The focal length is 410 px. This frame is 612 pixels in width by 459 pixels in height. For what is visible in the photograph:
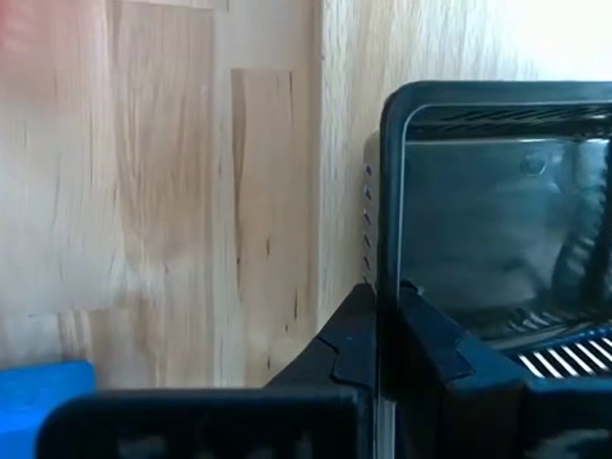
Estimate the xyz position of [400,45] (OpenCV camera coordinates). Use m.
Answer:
(0.042, -0.082, 0.181)

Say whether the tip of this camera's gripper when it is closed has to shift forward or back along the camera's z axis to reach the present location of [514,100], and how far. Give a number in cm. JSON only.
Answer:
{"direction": "back", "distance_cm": 2.0}

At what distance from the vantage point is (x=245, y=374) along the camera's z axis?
0.196 metres

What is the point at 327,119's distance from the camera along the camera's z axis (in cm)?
18.1

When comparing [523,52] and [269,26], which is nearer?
[269,26]

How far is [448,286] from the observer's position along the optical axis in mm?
181

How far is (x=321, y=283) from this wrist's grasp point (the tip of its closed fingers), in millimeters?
88

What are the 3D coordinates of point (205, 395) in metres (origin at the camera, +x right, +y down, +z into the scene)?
(-0.008, 0.014, 0.036)

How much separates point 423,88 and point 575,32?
170 mm

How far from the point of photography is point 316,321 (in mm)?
198

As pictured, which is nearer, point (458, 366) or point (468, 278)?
point (458, 366)

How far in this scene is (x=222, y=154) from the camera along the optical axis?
175 millimetres

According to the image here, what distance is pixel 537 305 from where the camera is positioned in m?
0.192

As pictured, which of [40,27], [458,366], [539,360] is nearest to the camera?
[458,366]

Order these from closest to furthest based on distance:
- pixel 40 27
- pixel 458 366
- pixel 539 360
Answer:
pixel 458 366 → pixel 40 27 → pixel 539 360

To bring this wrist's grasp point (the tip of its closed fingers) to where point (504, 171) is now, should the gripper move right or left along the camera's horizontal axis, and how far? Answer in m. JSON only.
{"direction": "right", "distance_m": 0.068}

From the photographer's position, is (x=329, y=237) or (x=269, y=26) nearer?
(x=269, y=26)

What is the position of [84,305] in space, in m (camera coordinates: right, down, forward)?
(-0.090, 0.031, 0.176)

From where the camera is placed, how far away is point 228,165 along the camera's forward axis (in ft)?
0.579

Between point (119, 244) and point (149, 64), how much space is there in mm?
72

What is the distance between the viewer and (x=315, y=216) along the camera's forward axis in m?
0.188

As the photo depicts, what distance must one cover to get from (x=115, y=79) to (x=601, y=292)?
24.1 centimetres

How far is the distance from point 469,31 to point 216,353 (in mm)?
188

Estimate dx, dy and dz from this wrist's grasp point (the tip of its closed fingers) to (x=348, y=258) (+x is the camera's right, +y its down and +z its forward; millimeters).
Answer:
(1, -5, 88)

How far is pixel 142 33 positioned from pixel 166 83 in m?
0.019

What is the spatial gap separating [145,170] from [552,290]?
0.634ft

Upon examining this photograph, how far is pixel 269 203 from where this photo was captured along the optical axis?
18.3 cm
